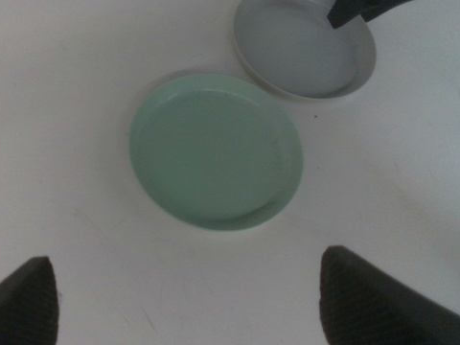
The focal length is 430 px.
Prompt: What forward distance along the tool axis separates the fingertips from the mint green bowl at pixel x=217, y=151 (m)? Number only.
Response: 0.340

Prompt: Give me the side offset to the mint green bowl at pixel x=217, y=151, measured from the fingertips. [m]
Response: right 0.039

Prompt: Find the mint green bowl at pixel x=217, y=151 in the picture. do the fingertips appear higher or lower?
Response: lower

